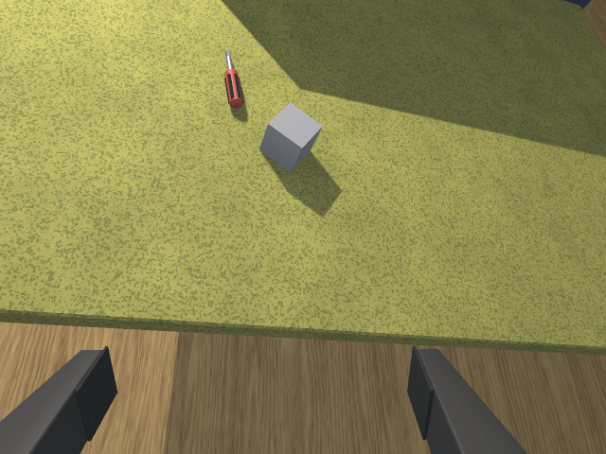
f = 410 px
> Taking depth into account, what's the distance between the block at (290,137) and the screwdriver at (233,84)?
Straight line: 10.0 cm.
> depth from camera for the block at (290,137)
Somewhere near 38.9 cm.
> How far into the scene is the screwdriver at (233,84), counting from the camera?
43.3 cm or so.
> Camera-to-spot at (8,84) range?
Depth: 37.2 cm.
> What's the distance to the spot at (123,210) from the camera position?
Close to 34.9 cm.
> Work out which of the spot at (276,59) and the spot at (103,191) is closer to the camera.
The spot at (103,191) is the nearer one.
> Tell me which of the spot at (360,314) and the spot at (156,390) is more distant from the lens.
Probably the spot at (156,390).
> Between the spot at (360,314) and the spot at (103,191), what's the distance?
~24.7 cm
